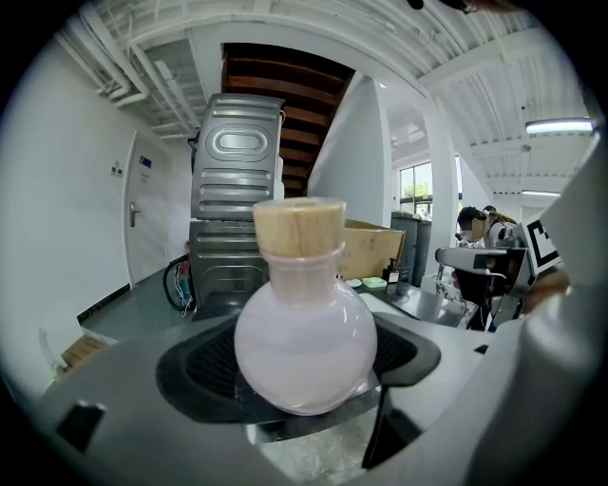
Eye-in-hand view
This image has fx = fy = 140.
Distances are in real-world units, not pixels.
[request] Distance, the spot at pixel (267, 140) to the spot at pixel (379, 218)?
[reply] about 97.2 cm
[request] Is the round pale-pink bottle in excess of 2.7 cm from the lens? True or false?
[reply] true
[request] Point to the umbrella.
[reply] not found
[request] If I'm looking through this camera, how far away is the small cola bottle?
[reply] can't see any small cola bottle
